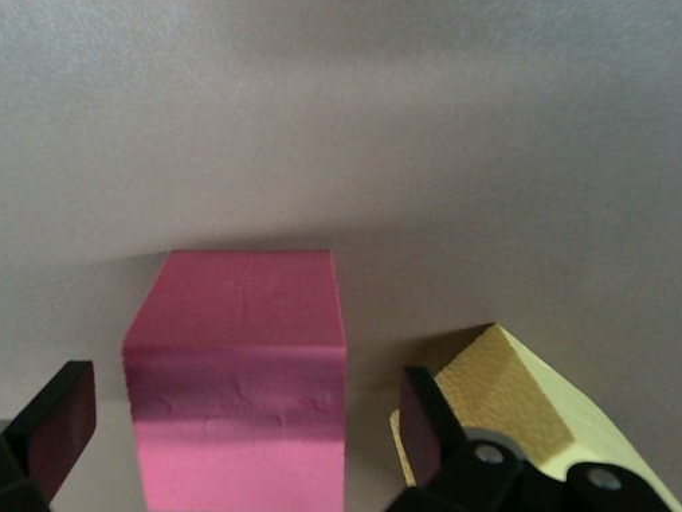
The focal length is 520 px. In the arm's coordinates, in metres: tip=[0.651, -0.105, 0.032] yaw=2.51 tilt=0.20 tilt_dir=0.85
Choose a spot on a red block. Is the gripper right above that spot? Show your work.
Red block: at (239, 383)
Going straight down, the gripper lands at: (248, 392)
Gap right in the picture: about 0.000 m
Gap up in the picture: about 0.020 m
Picture right, in the arm's axes = (cos(yaw), sin(yaw)) = (cos(2.51), sin(2.51)) = (-0.807, 0.590)
Picture up, in the arm's axes = (-sin(yaw), cos(yaw)) = (-0.590, -0.807)
Move = gap right * picture right + gap up * picture up = 0.000 * (-0.807, 0.590) + 0.020 * (-0.590, -0.807) = (-0.012, -0.016) m
Goal = tip + move = (0.651, -0.105) + (-0.012, -0.016) = (0.639, -0.121) m
Distance to move = sqrt((-0.012)^2 + (-0.016)^2) = 0.02000 m
Lined up (within 0.02 m)? 0.02000 >= 0.02, so no
